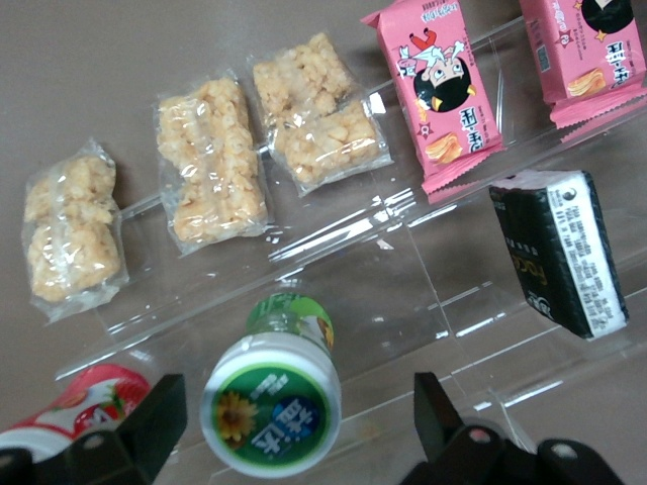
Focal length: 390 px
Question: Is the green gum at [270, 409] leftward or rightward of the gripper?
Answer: left

